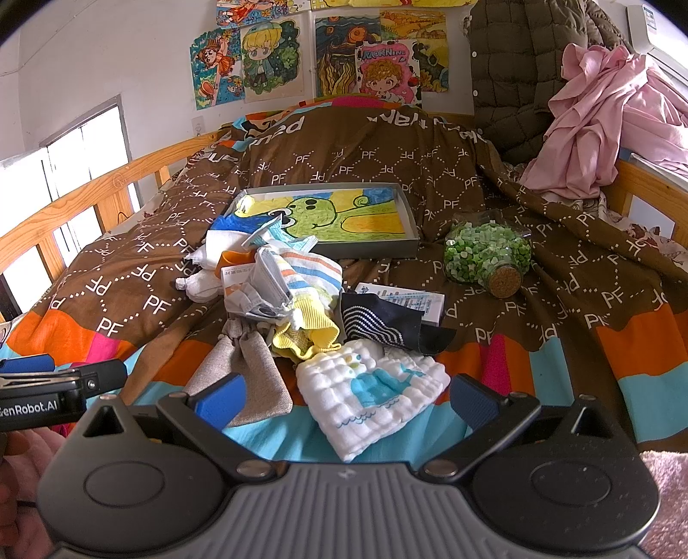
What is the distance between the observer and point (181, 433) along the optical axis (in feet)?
0.21

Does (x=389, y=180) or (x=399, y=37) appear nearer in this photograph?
(x=389, y=180)

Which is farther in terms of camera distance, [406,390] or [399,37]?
[399,37]

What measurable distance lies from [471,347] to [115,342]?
16.53 inches

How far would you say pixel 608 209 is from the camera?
41.0cm

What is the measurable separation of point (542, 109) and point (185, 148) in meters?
1.04

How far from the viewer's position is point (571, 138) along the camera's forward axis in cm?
45.4

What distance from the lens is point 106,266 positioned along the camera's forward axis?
0.35 meters

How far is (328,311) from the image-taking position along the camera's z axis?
37.1 cm

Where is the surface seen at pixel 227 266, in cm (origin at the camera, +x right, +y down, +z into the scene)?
(-16.4, -4.4, 41.0)

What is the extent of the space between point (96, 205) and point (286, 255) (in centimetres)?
52.0

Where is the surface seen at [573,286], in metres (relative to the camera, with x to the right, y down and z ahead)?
(0.290, -0.016, 0.336)

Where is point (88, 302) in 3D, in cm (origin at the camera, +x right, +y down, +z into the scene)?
(-35.1, 0.5, 32.5)

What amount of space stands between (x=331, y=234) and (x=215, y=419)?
49.3cm

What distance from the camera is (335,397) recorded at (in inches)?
10.22

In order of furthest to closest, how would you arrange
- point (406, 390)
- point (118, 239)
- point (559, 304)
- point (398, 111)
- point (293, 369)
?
point (398, 111)
point (118, 239)
point (559, 304)
point (293, 369)
point (406, 390)

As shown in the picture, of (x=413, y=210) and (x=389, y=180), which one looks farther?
(x=389, y=180)

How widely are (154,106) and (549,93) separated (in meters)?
1.58

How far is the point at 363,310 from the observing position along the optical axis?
0.35 meters

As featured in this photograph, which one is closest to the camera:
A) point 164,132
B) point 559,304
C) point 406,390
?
point 406,390

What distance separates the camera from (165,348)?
306mm

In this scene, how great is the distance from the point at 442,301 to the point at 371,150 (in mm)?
521

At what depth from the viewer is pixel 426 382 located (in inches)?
9.99
